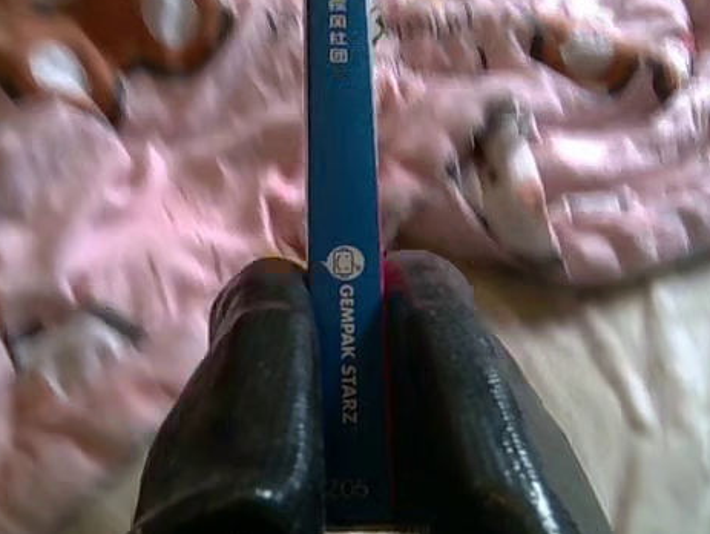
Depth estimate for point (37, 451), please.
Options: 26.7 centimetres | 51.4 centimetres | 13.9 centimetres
26.7 centimetres

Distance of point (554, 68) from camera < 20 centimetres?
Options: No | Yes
No

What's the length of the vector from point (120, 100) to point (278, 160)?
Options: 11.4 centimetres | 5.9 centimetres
11.4 centimetres

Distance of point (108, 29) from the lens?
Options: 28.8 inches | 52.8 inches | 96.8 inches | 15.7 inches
15.7 inches

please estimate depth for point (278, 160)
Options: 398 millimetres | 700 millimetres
398 millimetres

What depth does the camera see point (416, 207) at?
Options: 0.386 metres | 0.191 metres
0.386 metres

